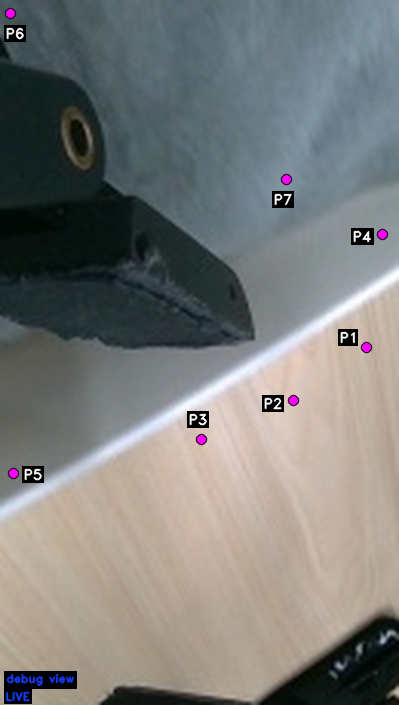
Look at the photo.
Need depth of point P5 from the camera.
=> Its depth is about 14 cm.
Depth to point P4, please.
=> Close to 18 cm.
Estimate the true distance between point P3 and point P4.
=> Close to 13 cm.
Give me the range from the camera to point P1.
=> Its depth is about 31 cm.
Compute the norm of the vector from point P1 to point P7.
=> It's about 15 cm.
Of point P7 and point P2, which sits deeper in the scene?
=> Point P2 is the farther one.
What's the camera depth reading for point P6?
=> I'd say 15 cm.
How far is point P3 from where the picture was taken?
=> I'd estimate 28 cm.
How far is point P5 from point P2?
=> Somewhere around 17 cm.
